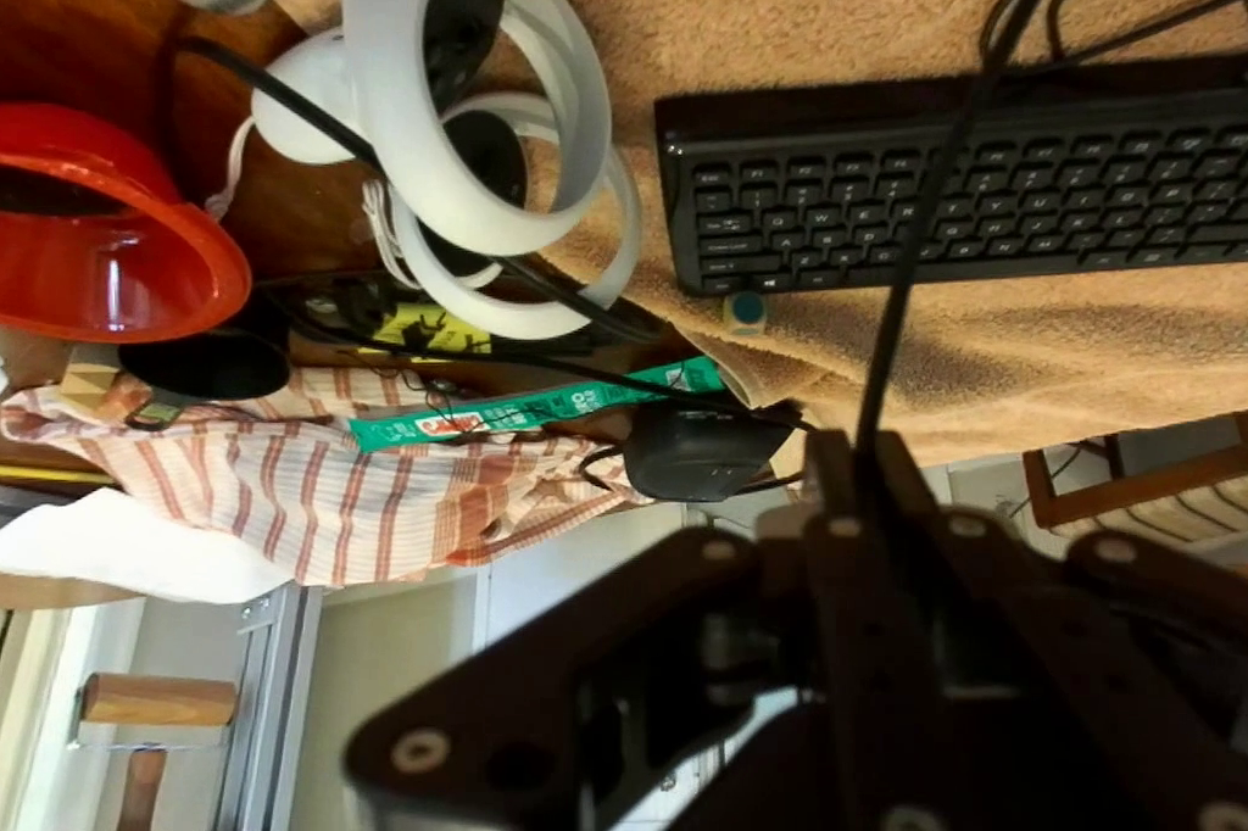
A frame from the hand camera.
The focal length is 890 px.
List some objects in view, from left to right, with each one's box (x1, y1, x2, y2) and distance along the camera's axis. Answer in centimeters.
- striped cloth: [1, 368, 648, 586], 60.3 cm
- green packet: [350, 357, 725, 452], 56.1 cm

